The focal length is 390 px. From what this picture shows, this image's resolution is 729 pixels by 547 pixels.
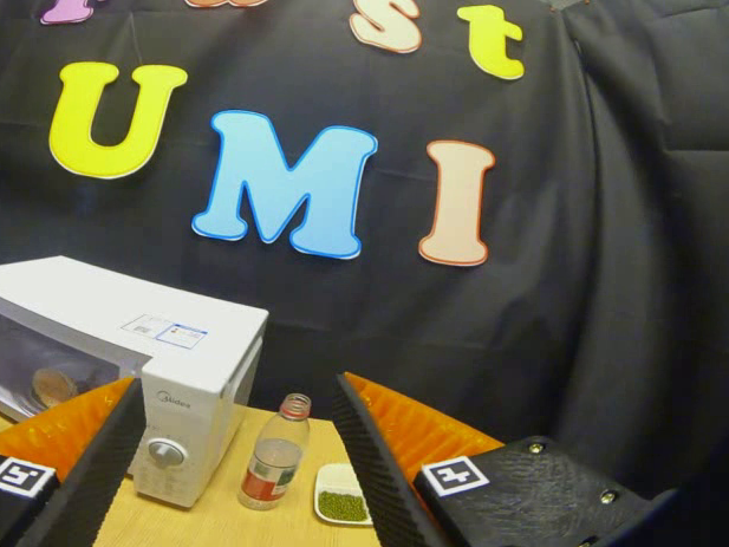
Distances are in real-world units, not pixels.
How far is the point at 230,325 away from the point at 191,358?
127 mm

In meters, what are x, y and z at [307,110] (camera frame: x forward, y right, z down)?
(0.696, -0.099, -0.372)

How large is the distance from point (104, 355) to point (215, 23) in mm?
809

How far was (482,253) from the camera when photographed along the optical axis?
0.783m

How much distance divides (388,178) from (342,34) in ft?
1.261

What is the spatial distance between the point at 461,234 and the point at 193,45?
74.5cm

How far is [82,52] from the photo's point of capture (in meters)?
0.557

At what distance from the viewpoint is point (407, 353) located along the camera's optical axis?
793 millimetres

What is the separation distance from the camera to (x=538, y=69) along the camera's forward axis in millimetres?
761

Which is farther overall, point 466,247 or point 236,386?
point 466,247

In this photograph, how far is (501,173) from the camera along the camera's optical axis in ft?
2.522

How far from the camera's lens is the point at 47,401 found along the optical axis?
1.193 ft

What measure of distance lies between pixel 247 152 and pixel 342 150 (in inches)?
7.53

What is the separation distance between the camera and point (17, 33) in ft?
1.541

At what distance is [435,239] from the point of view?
2.520 ft

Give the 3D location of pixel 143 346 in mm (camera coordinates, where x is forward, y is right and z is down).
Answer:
(328, -215, 92)

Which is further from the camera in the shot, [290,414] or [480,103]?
[480,103]

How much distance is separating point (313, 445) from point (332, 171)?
583 mm

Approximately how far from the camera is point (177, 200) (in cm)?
67.8

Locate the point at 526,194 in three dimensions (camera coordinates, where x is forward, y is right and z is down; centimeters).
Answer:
(77.7, 37.2, -17.7)

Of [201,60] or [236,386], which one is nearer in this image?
[236,386]
